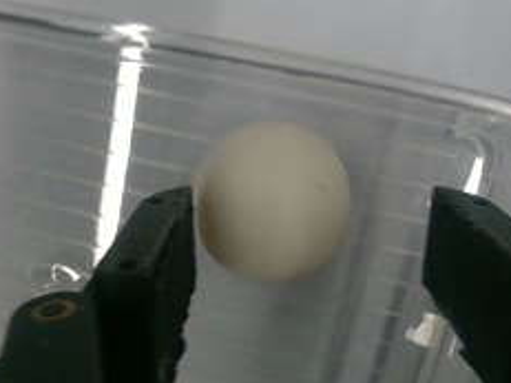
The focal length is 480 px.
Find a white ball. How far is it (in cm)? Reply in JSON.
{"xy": [270, 189], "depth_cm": 10.9}
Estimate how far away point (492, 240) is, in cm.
8.1
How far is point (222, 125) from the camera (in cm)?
14.7
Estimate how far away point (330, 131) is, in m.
0.14
